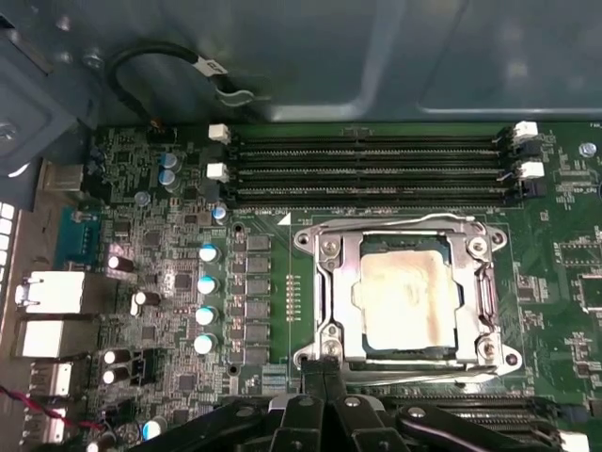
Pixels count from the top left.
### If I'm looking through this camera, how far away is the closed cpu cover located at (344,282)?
about 17.0 centimetres

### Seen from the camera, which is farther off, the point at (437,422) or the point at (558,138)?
the point at (558,138)

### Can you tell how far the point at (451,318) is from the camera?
about 16.6 centimetres

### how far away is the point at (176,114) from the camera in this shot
about 19.0 centimetres

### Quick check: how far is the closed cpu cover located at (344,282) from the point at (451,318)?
about 5.0 centimetres

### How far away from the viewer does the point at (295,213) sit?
about 18.5 centimetres

